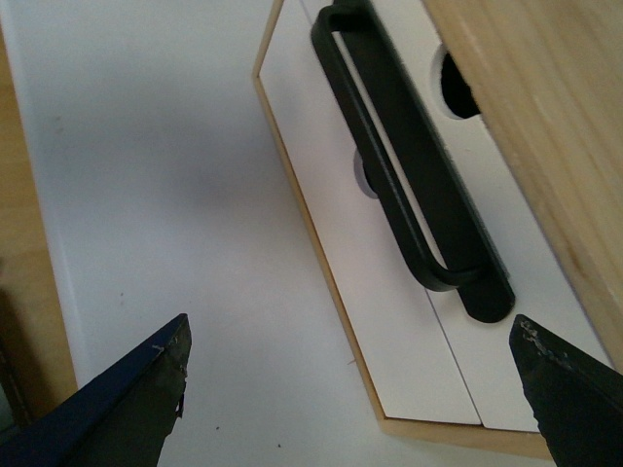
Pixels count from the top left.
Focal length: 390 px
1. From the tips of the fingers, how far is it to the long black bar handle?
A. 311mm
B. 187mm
B
